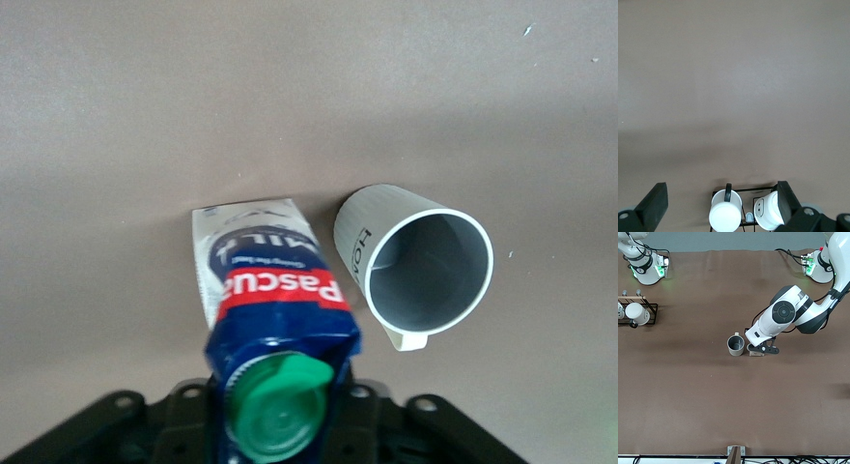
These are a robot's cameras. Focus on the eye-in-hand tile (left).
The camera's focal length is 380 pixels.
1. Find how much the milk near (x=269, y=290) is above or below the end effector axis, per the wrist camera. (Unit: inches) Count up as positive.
1.8
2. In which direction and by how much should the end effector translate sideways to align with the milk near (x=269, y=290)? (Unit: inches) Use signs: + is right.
-0.2
